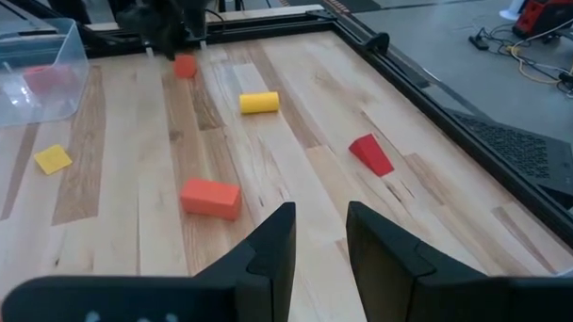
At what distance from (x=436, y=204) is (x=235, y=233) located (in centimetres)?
24.5

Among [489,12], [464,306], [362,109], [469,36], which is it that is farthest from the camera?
[489,12]

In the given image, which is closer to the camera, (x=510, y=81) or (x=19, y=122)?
(x=19, y=122)

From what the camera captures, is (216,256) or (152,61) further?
(152,61)

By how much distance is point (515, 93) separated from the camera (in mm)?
2283

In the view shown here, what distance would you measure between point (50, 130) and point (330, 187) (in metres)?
0.414

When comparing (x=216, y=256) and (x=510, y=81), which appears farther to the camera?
(x=510, y=81)

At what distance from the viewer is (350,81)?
1.885ft

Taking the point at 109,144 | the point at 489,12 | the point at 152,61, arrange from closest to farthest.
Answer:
the point at 109,144 < the point at 152,61 < the point at 489,12

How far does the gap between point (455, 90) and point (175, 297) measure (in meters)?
2.664

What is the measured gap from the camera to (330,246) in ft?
1.074

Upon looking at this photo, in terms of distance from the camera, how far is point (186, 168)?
0.405m

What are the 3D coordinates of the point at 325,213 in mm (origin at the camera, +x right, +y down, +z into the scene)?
(46, 62, 359)

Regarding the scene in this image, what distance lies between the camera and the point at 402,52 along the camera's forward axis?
107.53 inches

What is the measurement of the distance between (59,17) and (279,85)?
410mm

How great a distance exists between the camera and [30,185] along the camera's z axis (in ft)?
1.234

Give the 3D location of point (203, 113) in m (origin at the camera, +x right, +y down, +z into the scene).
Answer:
(-0.132, -0.076, 0.490)

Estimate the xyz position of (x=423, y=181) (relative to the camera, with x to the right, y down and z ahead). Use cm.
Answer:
(18.1, 2.7, 39.8)

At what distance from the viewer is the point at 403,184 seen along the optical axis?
1.289 ft

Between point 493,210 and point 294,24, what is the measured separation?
1.896ft

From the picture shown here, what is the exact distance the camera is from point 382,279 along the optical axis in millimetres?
72

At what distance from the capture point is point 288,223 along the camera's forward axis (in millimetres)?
86

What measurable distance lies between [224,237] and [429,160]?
0.296 metres
